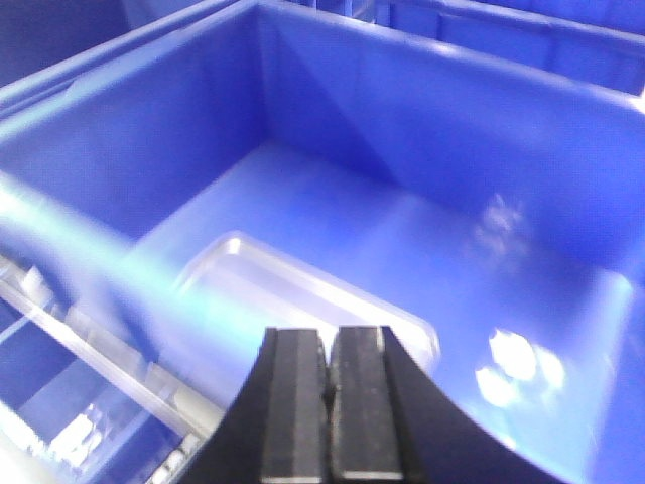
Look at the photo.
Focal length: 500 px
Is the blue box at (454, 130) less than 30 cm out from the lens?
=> nope
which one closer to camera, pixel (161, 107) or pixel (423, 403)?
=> pixel (423, 403)
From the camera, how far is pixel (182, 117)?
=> 50 cm
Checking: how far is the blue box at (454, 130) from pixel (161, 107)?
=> 27 cm
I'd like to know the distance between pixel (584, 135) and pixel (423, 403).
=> 38 cm
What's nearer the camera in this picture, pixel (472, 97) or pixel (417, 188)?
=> pixel (472, 97)
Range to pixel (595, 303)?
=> 45 cm
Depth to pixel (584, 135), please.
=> 40 cm
